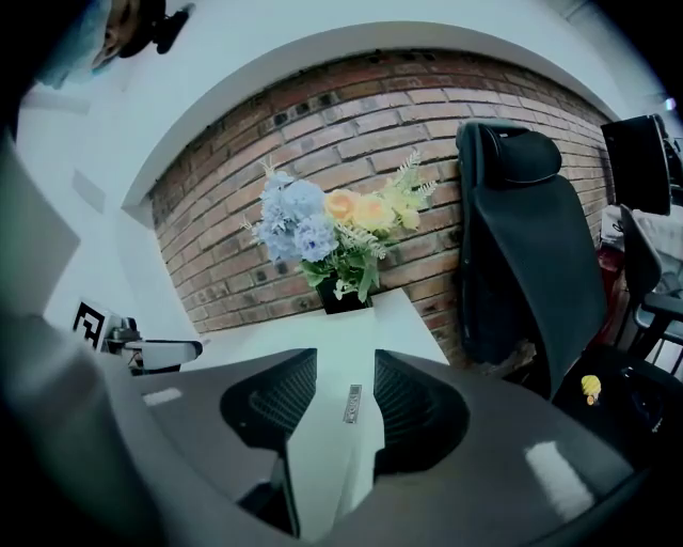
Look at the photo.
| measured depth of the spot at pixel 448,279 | 0.406m |
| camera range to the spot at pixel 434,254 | 0.395m |
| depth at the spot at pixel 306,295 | 0.457m |
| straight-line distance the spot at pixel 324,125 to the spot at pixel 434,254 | 0.448m |
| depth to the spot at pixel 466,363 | 0.479m |
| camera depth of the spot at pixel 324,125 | 0.337m |
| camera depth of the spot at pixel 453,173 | 0.337m |
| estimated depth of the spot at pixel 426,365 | 0.068m |
